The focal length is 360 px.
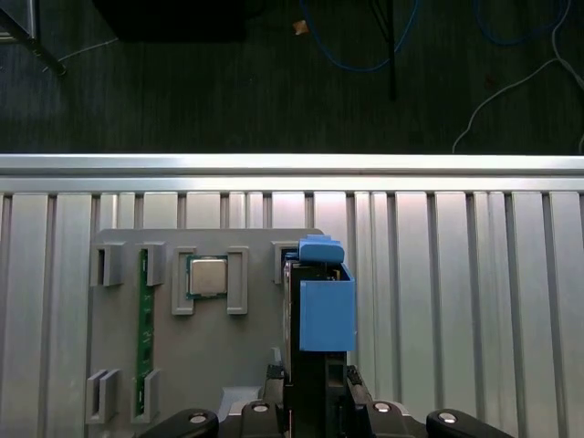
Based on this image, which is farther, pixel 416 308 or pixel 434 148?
pixel 434 148

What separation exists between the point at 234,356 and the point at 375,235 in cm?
16.9

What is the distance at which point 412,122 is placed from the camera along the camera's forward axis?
1.214m

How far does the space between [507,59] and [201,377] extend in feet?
4.765

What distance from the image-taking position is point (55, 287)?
319 mm

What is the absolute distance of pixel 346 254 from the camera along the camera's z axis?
1.119 ft

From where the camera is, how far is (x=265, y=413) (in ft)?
0.351

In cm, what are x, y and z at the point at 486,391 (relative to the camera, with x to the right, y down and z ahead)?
(18.3, 15.8, 33.7)

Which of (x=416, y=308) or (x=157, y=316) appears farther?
(x=416, y=308)

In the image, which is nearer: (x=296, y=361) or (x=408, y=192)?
(x=296, y=361)

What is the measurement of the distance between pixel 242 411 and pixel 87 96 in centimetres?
131.9

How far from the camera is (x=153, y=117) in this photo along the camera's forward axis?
3.822 feet

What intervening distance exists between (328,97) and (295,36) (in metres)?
0.241

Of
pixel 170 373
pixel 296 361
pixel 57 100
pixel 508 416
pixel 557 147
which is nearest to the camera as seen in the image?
pixel 296 361

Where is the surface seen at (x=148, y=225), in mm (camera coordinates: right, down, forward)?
(-131, 3, 328)

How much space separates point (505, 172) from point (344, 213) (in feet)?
0.562

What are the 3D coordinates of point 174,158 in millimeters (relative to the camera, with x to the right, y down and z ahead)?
(-109, -60, 335)

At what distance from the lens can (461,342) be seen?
1.114 ft

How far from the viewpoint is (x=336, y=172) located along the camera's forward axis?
0.350 metres

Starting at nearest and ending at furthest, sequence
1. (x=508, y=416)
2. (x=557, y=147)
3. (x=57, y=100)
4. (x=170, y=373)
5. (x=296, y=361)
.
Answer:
(x=296, y=361)
(x=170, y=373)
(x=508, y=416)
(x=57, y=100)
(x=557, y=147)

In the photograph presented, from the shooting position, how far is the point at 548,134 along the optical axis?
1.252 meters

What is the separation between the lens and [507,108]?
124.5cm

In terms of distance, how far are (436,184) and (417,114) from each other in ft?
3.181
